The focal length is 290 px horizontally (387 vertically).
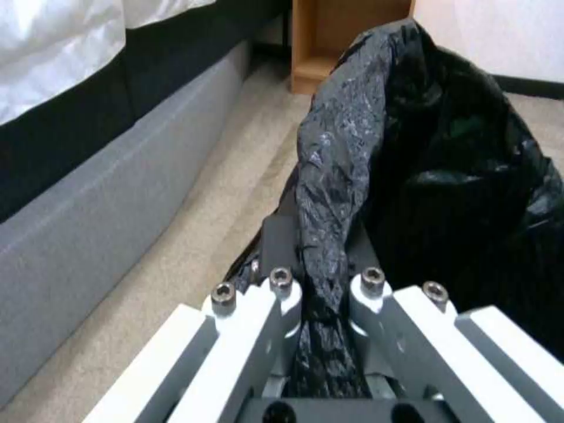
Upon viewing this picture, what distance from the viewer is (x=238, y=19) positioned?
2.713 ft

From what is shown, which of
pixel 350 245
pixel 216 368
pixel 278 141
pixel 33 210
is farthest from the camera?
pixel 278 141

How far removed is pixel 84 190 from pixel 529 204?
51.4 centimetres

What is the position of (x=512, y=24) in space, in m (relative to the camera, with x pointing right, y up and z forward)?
(0.850, 0.508, 1.042)

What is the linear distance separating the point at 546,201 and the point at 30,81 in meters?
0.47

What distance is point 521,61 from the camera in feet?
3.55

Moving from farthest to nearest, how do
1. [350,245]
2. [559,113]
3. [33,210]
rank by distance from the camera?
[559,113] > [33,210] > [350,245]

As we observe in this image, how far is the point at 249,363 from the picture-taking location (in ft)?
0.23

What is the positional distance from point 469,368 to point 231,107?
993 mm

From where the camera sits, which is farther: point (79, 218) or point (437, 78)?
point (79, 218)

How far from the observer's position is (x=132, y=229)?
1.753 feet

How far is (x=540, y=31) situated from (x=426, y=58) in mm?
1309

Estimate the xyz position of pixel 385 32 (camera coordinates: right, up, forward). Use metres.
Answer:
(0.047, 0.061, 0.130)

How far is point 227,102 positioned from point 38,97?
627 millimetres

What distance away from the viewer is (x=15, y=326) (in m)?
0.37

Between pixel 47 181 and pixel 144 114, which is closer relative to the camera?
pixel 47 181

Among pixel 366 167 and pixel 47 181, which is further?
pixel 47 181

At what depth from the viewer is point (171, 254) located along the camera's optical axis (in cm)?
58.8

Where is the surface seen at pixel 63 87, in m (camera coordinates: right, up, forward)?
(-0.269, 0.113, 0.349)

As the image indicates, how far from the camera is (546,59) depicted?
1054 mm

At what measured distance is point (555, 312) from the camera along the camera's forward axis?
17.1 centimetres

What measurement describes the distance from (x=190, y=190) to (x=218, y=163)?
0.13 metres

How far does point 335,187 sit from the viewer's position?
107mm
